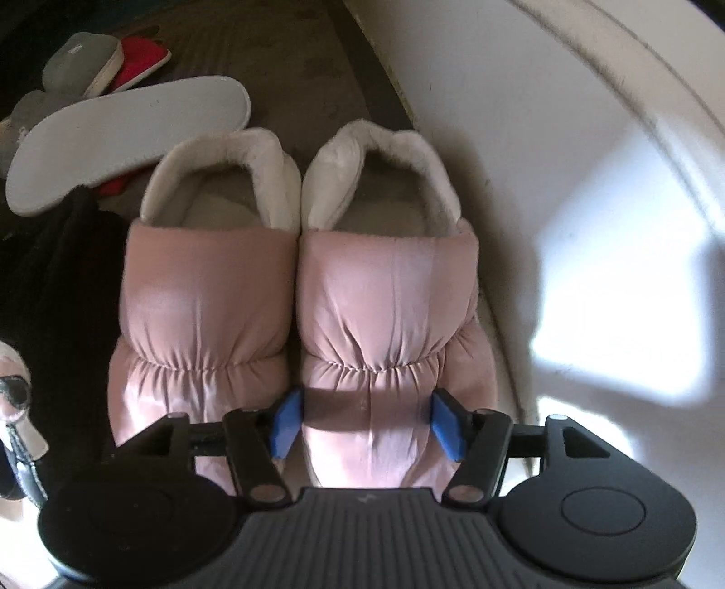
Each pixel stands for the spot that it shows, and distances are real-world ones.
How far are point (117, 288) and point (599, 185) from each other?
27.3 centimetres

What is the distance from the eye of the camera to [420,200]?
0.666 ft

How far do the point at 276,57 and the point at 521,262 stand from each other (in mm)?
408

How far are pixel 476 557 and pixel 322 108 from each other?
1.238ft

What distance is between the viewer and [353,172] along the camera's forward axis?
17.9cm

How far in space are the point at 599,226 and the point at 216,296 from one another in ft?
0.592

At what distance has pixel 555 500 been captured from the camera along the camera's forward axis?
0.051m

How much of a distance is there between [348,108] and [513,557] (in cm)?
38.1

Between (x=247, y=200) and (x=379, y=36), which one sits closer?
(x=247, y=200)

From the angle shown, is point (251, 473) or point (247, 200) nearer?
point (251, 473)

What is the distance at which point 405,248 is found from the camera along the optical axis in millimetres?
149

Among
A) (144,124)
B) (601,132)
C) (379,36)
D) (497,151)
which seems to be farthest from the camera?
(379,36)

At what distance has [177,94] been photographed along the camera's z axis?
24.2cm

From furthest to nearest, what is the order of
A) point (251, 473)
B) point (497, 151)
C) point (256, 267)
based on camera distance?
1. point (497, 151)
2. point (256, 267)
3. point (251, 473)

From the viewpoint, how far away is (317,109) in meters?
0.309

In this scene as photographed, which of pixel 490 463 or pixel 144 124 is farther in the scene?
pixel 144 124

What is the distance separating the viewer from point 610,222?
11.4 centimetres

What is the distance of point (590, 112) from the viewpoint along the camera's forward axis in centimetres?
10.4

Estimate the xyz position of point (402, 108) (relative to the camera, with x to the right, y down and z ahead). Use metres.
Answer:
(0.039, -0.222, 0.315)

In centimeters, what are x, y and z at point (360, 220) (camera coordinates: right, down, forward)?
(-0.4, -5.4, 18.9)

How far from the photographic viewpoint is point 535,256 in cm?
17.3

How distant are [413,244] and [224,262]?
3.53 inches

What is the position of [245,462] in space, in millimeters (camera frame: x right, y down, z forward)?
(-27, 33, 67)
